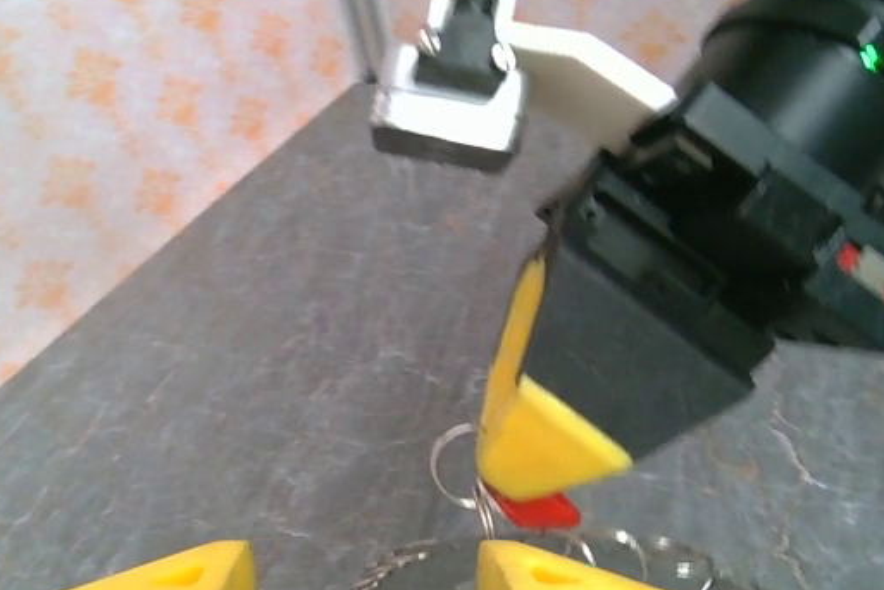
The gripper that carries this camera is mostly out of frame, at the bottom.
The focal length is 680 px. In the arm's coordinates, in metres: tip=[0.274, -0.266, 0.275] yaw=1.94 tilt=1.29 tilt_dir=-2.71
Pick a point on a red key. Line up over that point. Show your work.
Red key: at (536, 509)
Spot straight below the gripper: below the picture
Offset right in the picture ≈ 0.029 m
Offset up in the picture ≈ 0.061 m
Picture right, in the arm's axes = (cos(yaw), sin(yaw)) = (cos(1.94), sin(1.94)) = (-0.361, 0.933)
Picture up, in the arm's axes = (-sin(yaw), cos(yaw)) = (-0.933, -0.361)
Move = offset right · picture right + offset up · picture up = 0.029 · (-0.361, 0.933) + 0.061 · (-0.933, -0.361) = (-0.067, 0.005) m
New position = tip + move = (0.274, -0.266) + (-0.067, 0.005) = (0.207, -0.261) m
Length of the move = √((-0.067)² + 0.005²) = 0.067 m
Lined up to begin with (within 0.02 m)? 0.067 ≥ 0.02, so no
